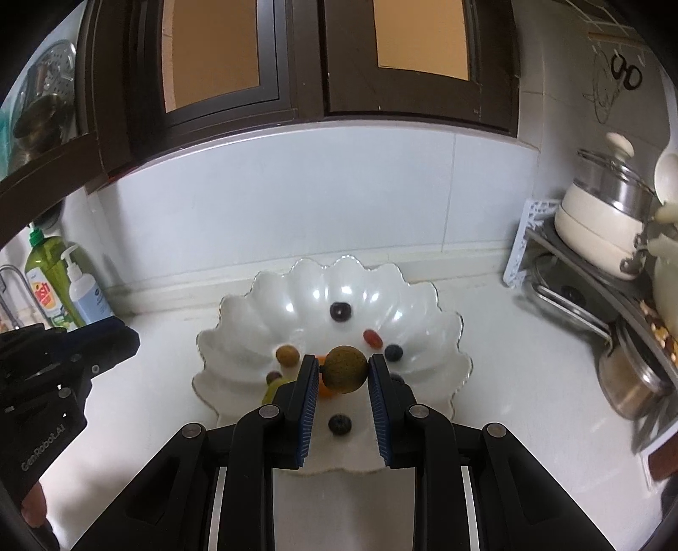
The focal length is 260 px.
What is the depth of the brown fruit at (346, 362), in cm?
12.5
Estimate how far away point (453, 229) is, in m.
0.39
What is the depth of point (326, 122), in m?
0.32
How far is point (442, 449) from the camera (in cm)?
5.7
